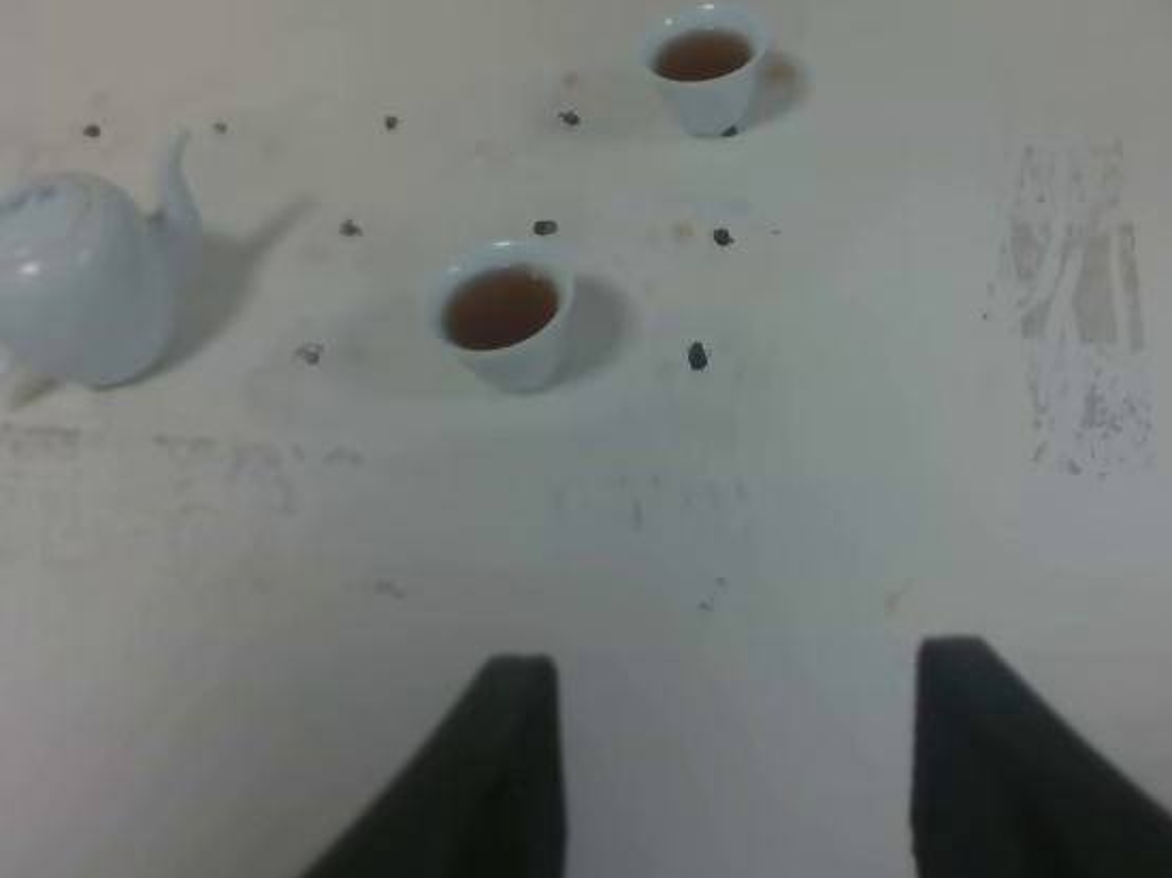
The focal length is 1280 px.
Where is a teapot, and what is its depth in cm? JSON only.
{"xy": [94, 271], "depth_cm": 48.3}
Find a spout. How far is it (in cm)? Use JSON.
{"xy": [175, 222], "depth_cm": 58.3}
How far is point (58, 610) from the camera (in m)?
0.456
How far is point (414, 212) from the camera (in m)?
0.571
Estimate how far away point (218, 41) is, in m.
0.688
